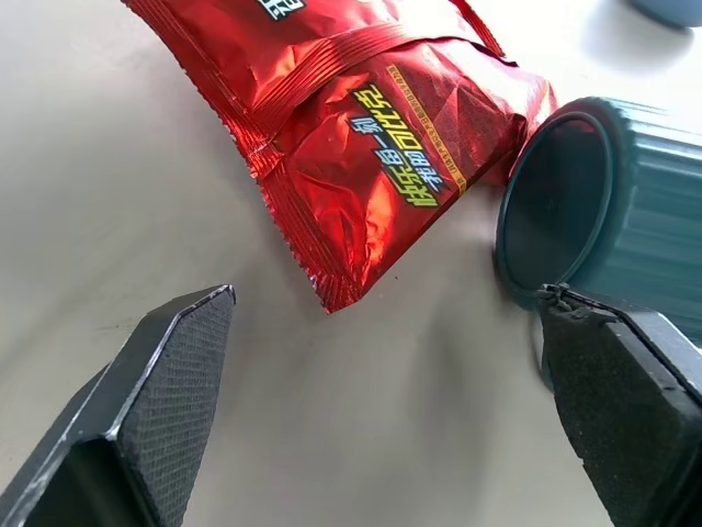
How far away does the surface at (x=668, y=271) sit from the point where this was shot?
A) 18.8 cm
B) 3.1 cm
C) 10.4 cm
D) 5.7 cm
C
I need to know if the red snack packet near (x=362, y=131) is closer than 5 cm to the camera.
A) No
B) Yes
A
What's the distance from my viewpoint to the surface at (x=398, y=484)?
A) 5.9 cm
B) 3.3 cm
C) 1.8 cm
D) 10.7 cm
D
